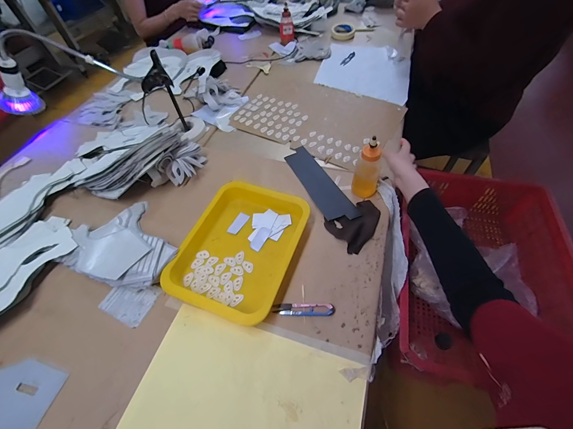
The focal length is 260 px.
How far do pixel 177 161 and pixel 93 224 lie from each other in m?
0.218

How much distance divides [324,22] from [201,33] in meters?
0.521

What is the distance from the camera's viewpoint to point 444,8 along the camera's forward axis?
31.97 inches

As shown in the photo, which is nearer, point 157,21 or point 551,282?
point 551,282

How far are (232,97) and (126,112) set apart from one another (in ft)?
1.114

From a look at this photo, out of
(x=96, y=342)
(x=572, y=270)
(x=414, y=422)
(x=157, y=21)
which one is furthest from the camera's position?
(x=157, y=21)

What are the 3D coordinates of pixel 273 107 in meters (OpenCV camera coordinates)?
(-0.040, -0.333, 0.813)

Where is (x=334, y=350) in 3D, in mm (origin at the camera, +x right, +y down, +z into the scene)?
(72, 206, 399)

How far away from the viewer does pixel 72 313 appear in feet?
1.456

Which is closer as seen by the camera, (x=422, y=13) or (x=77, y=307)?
(x=77, y=307)

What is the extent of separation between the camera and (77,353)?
0.412m

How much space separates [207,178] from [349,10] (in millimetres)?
1133

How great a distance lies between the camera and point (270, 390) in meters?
0.372

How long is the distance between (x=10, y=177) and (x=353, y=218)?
0.822 m

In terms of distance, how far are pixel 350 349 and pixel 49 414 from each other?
439 millimetres

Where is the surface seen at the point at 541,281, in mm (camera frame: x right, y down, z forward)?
(711, 186, 731)

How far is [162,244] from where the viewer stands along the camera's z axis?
47.4cm

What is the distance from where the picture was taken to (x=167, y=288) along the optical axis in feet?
1.410

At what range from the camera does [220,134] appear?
30.15 inches

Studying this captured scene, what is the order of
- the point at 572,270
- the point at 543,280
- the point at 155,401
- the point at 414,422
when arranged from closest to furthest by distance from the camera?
the point at 155,401
the point at 572,270
the point at 543,280
the point at 414,422

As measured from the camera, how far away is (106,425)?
36.0 centimetres

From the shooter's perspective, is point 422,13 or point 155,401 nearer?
point 155,401

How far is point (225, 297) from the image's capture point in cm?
45.0
